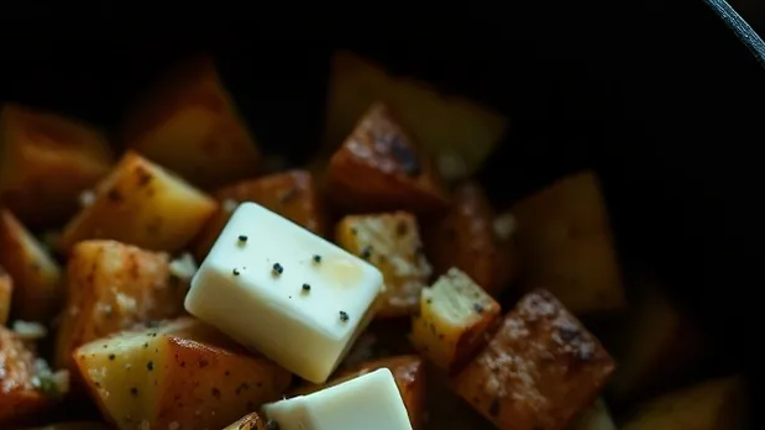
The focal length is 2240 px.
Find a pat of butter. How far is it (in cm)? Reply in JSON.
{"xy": [283, 292], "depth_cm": 46.6}
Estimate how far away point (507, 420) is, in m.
0.48
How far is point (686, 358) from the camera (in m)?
0.52
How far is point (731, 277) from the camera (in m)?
0.51
